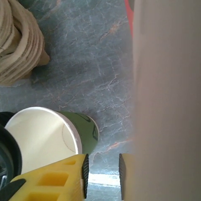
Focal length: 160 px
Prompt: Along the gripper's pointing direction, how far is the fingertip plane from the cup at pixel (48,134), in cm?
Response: Close to 11.8 centimetres.

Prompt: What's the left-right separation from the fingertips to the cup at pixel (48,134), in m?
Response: It comes to 0.079 metres to the left.

